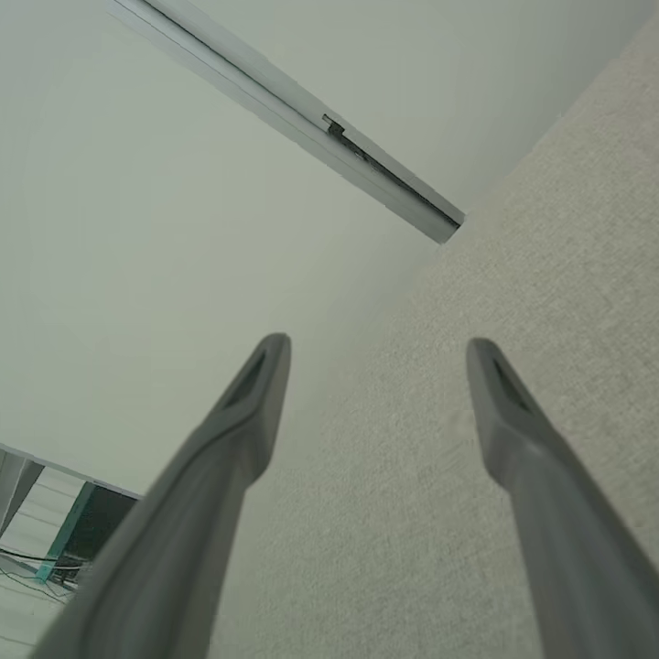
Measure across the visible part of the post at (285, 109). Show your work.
True size: about 6.5 cm
Endpoints: (274, 127), (301, 87)
Size in pixels = sqrt((301 - 274)^2 + (127 - 87)^2) = 48 px
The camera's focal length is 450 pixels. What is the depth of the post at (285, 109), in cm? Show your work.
Depth = focal length * true size / size in pixels = 450 * 6.5 / 48 = 60.9 cm
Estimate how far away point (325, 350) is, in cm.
85.1
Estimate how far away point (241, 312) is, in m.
0.806
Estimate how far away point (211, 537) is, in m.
0.066
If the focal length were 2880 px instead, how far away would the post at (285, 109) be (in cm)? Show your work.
Depth = focal length * true size / size in pixels = 2880 * 6.5 / 48 = 390.0 cm
